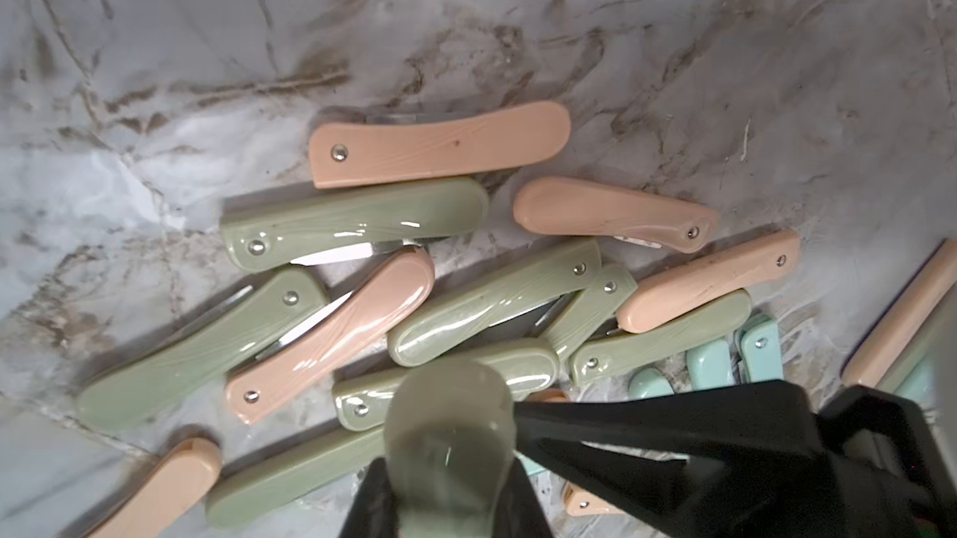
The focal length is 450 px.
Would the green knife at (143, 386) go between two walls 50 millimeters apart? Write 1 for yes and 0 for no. 1
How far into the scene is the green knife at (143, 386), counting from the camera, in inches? Roughly 6.6 inches.
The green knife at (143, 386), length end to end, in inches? 3.9 inches end to end.
